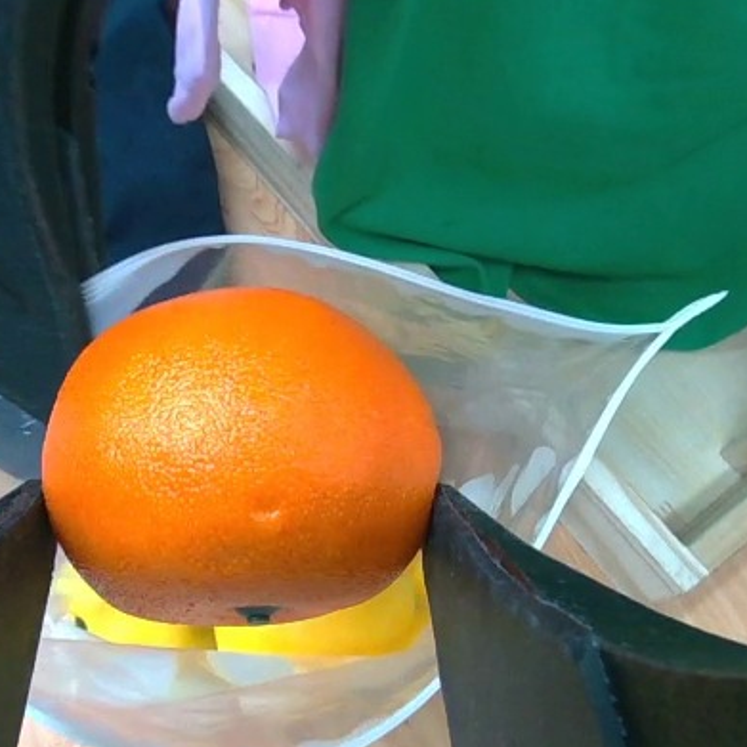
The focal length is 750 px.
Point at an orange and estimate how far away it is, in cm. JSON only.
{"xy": [243, 449], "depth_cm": 11.7}
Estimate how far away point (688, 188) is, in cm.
34.3
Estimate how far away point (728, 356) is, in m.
0.423
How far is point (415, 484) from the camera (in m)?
0.131
